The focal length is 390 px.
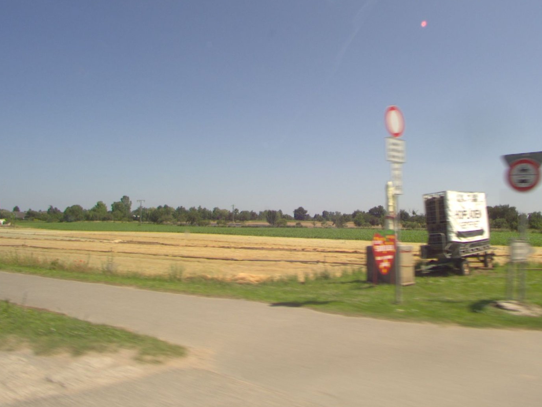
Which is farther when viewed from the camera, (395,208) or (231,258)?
(231,258)

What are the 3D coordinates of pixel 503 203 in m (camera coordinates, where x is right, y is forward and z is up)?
(4.33, 6.82, 0.00)

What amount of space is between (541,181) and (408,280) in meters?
5.36

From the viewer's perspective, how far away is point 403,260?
10.9 meters

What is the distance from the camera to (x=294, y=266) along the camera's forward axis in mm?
18976

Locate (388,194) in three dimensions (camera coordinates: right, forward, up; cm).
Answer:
(362, 1159, 27)

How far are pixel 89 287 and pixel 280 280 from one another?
5.18m

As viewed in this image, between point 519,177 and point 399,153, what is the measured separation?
2.18 m

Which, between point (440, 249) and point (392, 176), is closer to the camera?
point (392, 176)

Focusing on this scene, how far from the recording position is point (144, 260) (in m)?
22.4

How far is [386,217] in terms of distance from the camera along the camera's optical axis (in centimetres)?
1153

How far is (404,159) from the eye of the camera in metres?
7.22

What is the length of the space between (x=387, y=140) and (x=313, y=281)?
20.4ft

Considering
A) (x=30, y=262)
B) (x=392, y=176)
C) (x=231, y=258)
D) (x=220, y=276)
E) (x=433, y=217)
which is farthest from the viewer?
(x=231, y=258)

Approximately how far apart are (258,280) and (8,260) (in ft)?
38.8

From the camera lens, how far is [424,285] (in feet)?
36.5

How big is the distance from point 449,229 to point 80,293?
38.5 feet

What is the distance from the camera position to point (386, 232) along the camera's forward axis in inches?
408

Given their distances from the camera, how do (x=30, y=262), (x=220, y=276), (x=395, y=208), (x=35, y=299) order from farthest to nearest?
(x=30, y=262)
(x=220, y=276)
(x=395, y=208)
(x=35, y=299)

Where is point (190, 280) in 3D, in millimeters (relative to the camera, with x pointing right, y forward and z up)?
(-2284, 11405, -2154)

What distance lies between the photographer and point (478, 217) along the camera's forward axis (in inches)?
597

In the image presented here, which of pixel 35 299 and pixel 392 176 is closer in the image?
pixel 392 176

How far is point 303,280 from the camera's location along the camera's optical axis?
40.9 feet
